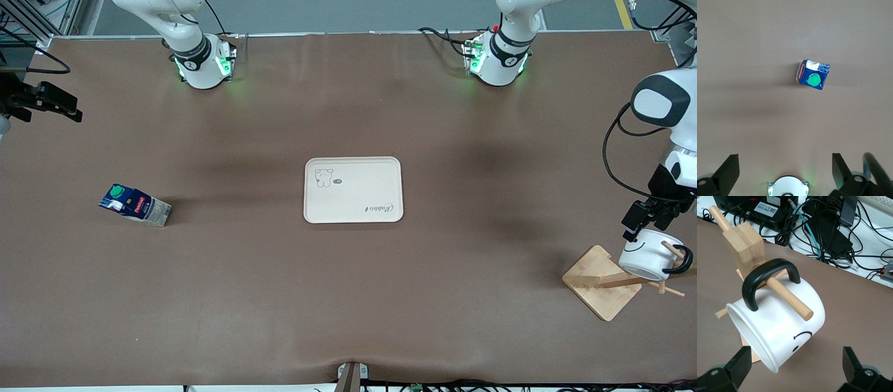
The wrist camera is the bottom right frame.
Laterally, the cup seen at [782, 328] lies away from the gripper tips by 1.4 cm to the left.
